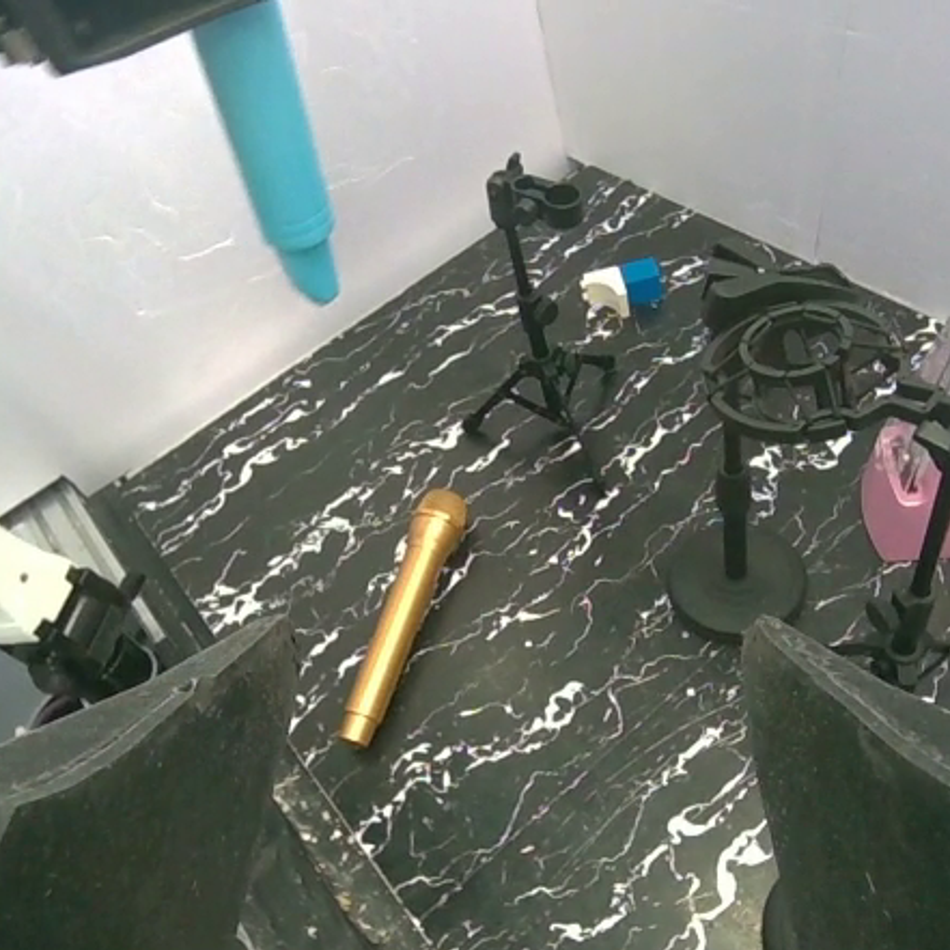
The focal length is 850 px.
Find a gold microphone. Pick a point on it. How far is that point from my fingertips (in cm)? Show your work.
Where the fingertips would meet: at (516, 638), depth ≈ 14.9 cm
Gold microphone: at (440, 518), depth ≈ 73.5 cm
Ahead = object depth - fingertip depth = 73.5 - 14.9 = 58.6 cm
Right of the fingertips ≈ -7.1 cm
Down from the fingertips ≈ -2.6 cm
Total distance = √(ahead² + right² + down²) = √(58.6² + (-7.1)² + (-2.6)²) = 59.1 cm
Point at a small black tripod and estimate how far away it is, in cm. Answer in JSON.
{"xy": [520, 199], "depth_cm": 59.6}
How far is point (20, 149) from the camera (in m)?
0.729
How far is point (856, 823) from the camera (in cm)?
9.6
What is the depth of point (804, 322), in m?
0.412
